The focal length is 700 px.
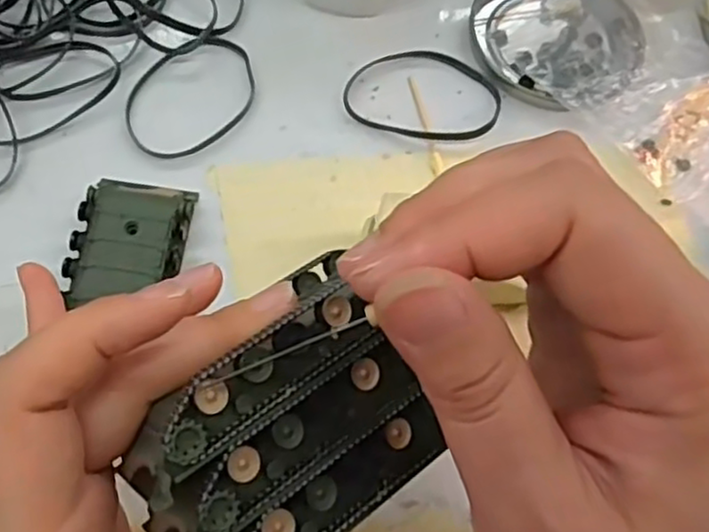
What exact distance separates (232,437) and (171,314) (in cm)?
3.1

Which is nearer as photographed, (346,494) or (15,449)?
(15,449)

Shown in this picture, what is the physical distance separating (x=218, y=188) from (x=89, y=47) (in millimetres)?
92

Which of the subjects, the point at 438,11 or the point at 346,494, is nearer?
the point at 346,494

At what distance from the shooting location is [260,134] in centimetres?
30.9

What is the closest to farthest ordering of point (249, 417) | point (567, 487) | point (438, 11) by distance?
point (567, 487)
point (249, 417)
point (438, 11)

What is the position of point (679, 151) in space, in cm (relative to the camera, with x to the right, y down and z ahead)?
(14.2, -5.2, 32.8)

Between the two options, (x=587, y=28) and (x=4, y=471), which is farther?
(x=587, y=28)

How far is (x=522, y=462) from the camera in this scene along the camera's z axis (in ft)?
0.452

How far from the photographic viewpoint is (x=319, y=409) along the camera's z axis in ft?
0.565

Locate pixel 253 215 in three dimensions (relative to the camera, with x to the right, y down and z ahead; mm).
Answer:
(-43, -22, 297)

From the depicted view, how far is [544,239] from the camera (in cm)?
13.2

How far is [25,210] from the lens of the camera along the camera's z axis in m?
0.284

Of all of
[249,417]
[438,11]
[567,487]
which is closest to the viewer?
[567,487]

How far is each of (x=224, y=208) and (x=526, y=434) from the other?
188 mm

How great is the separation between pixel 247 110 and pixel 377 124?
0.059m

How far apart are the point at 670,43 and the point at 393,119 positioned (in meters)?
0.137

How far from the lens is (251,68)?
31.7cm

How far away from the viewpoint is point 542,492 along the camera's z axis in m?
0.139

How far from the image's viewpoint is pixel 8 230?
280mm

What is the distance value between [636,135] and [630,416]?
8.17 inches

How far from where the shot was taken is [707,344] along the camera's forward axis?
13.3cm

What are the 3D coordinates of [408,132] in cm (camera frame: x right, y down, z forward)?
(2.4, -6.0, 31.7)
